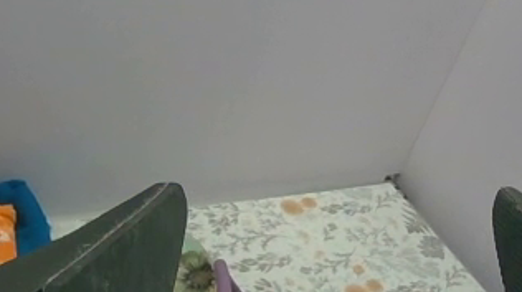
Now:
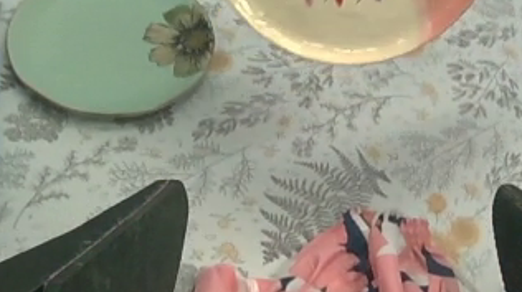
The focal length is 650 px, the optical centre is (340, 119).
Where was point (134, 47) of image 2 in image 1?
hidden
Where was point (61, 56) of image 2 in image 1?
hidden
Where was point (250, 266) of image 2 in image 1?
out of view
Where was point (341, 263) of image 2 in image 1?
out of view
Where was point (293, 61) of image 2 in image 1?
out of view
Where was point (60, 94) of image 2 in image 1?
out of view
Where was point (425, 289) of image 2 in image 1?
out of view
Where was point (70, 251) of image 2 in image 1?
on the gripper
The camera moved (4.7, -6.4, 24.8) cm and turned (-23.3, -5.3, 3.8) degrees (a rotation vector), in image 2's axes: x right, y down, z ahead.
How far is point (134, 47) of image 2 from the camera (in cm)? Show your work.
Match in image 1: hidden, so can't triangulate
Estimated depth ≈ 66.3 cm
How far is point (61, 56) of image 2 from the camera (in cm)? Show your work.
Match in image 1: hidden, so can't triangulate
Estimated depth ≈ 63.1 cm
